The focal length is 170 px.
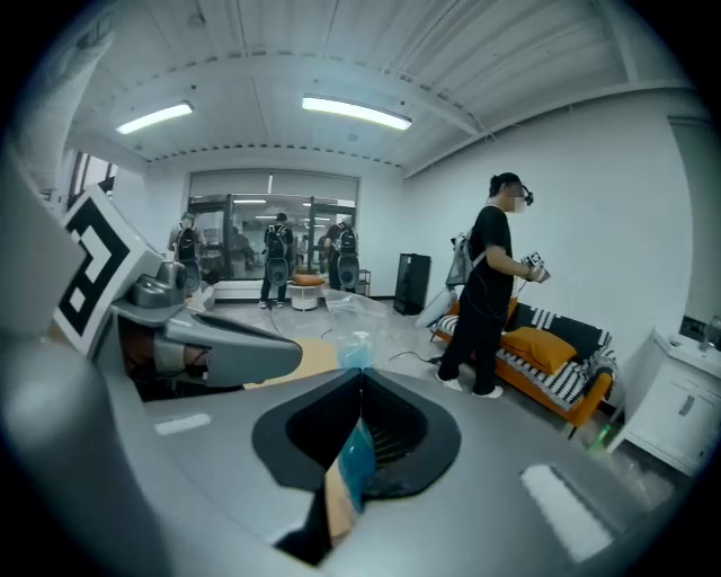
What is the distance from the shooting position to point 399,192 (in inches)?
126.22

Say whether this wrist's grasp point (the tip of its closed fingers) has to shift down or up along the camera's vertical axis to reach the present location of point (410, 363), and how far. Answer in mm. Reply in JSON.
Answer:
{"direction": "down", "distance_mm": 664}

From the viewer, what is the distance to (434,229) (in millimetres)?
2607

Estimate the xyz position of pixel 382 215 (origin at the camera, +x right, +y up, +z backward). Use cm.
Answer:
(36.7, 143.8, -323.9)

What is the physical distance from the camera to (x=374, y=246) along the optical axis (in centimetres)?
333.8

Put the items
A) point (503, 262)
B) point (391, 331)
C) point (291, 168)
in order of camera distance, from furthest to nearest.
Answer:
point (291, 168) → point (391, 331) → point (503, 262)

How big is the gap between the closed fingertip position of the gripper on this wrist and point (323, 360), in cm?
81.7

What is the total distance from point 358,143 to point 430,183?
1.384m

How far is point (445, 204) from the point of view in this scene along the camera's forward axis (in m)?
2.317

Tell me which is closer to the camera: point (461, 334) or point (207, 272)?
point (461, 334)

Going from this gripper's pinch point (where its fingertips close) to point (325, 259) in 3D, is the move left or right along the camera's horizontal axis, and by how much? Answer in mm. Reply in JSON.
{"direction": "left", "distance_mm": 788}

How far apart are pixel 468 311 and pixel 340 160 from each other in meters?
3.277

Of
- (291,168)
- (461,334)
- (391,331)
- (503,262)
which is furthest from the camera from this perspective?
(291,168)

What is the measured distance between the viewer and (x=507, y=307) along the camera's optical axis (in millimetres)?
871

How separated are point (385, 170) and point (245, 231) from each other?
300.4 centimetres

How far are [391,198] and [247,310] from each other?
3.384 m

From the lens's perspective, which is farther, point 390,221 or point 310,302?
point 390,221

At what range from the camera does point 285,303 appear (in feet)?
9.854

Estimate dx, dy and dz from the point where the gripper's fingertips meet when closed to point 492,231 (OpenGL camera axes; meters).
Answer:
(0.710, 0.362, -0.673)

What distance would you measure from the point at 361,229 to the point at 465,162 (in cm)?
208.0

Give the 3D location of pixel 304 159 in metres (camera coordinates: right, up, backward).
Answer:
(-1.072, 2.328, -2.575)

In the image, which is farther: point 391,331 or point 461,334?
point 391,331

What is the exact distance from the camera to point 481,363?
0.996 metres

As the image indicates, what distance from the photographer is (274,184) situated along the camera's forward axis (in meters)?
2.702

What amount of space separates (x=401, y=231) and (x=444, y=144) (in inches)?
70.35

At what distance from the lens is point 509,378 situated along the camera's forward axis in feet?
3.094

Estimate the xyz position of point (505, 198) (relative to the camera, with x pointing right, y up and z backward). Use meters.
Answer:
(0.880, 0.557, -0.814)
